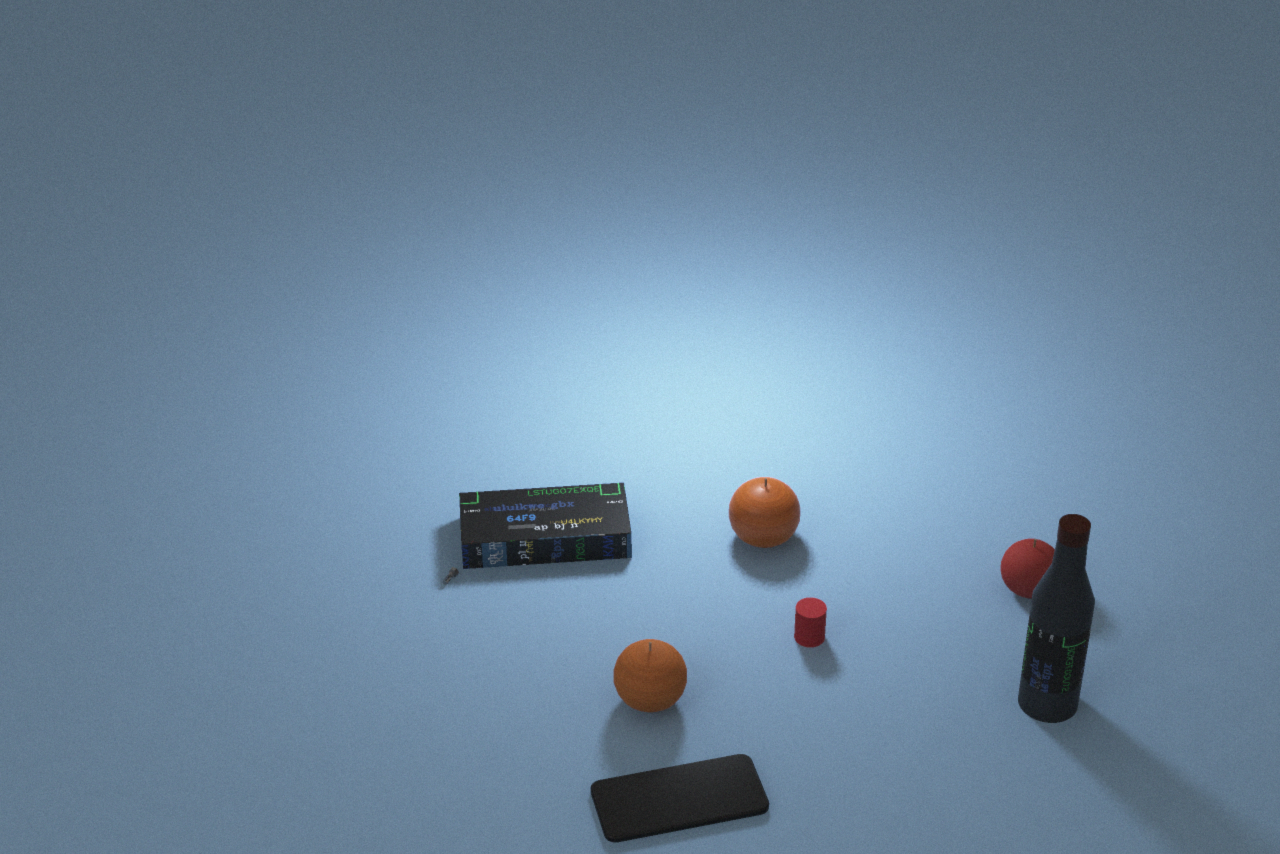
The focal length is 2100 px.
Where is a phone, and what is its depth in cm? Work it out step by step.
Pixel: (678, 797)
Edge pixels: (597, 813), (760, 782)
Size in pixels = √((760 − 597)² + (813 − 782)²) = 166 px
Real size ≈ 16.0 cm
Depth = focal length × real size / size in pixels = 2100 × 16.0 / 166 = 202.4 cm
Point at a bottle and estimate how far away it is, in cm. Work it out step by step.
Pixel: (1059, 628)
Edge pixels: (1030, 613), (1091, 622)
Size in pixels = √((1091 − 1030)² + (622 − 613)²) = 62 px
Real size ≈ 5.9 cm
Depth = focal length × real size / size in pixels = 2100 × 5.9 / 62 = 199.8 cm
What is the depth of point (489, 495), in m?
2.329
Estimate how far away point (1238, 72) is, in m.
3.225
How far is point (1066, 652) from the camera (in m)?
2.033
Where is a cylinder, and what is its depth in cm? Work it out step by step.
Pixel: (810, 622)
Edge pixels: (809, 647), (811, 597)
Size in pixels = √((811 − 809)² + (647 − 597)²) = 50 px
Real size ≈ 5.2 cm
Depth = focal length × real size / size in pixels = 2100 × 5.2 / 50 = 218.4 cm
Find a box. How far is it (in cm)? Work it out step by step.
Pixel: (544, 525)
Edge pixels: (461, 530), (629, 520)
Size in pixels = √((629 − 461)² + (530 − 520)²) = 168 px
Real size ≈ 18.3 cm
Depth = focal length × real size / size in pixels = 2100 × 18.3 / 168 = 228.8 cm
